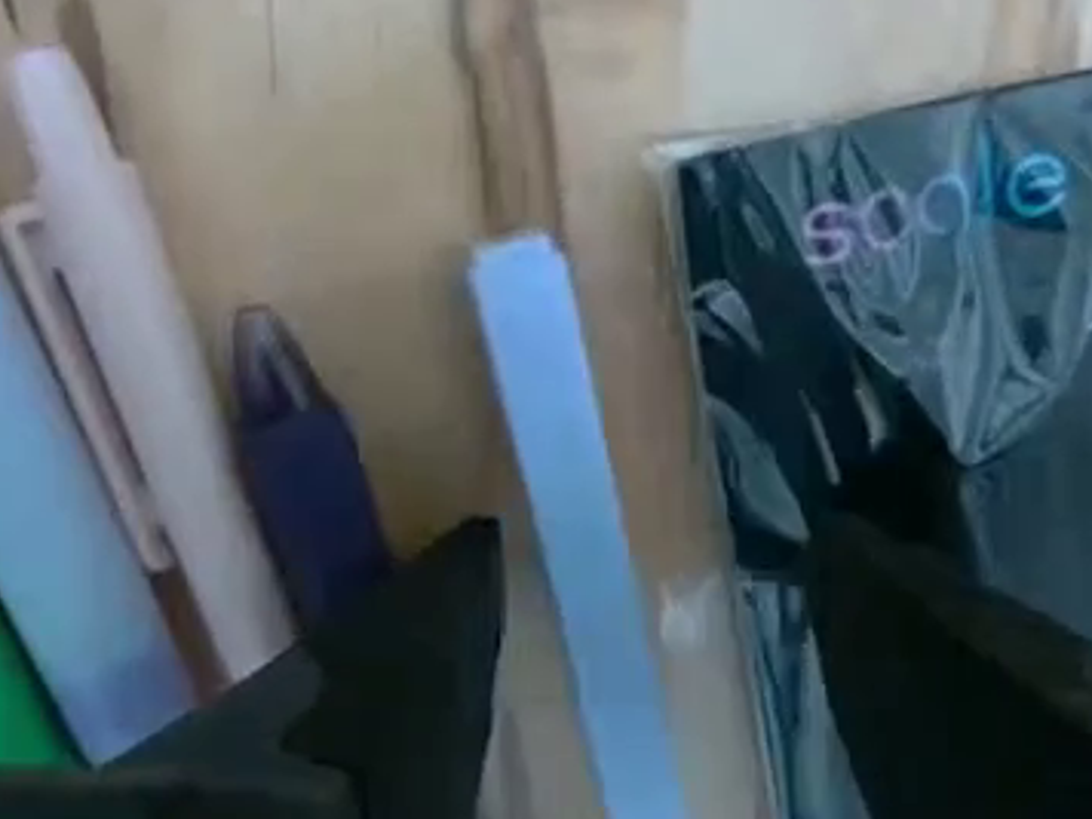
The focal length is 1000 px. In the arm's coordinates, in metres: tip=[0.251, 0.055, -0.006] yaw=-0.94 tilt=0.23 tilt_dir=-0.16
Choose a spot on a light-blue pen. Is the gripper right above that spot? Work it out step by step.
Light-blue pen: at (562, 516)
Spot straight below the gripper: (651, 546)
Offset right in the picture ≈ -0.009 m
Offset up in the picture ≈ 0.006 m
Picture right, in the arm's axes = (cos(yaw), sin(yaw)) = (cos(-0.94), sin(-0.94)) = (0.590, -0.808)
Picture up, in the arm's axes = (-sin(yaw), cos(yaw)) = (0.808, 0.590)
Move = offset right × picture right + offset up × picture up = -0.009 × (0.590, -0.808) + 0.006 × (0.808, 0.590) = (0.000, 0.011) m
New position = tip + move = (0.251, 0.055) + (0.000, 0.011) = (0.251, 0.066) m
Length of the move = √(0.000² + 0.011²) = 0.011 m
Lined up (within 0.02 m)? 0.011 < 0.02, so yes
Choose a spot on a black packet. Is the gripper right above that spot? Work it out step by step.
Black packet: at (955, 314)
Spot straight below the gripper: (651, 546)
Offset right in the picture ≈ 0.034 m
Offset up in the picture ≈ 0.026 m
Picture right, in the arm's axes = (cos(yaw), sin(yaw)) = (cos(-0.94), sin(-0.94)) = (0.590, -0.808)
Picture up, in the arm's axes = (-sin(yaw), cos(yaw)) = (0.808, 0.590)
Move = offset right × picture right + offset up × picture up = 0.034 × (0.590, -0.808) + 0.026 × (0.808, 0.590) = (0.041, -0.012) m
New position = tip + move = (0.251, 0.055) + (0.041, -0.012) = (0.292, 0.043) m
Length of the move = √(0.041² + (-0.012)²) = 0.043 m
Lined up (within 0.02 m)? 0.043 ≥ 0.02, so no
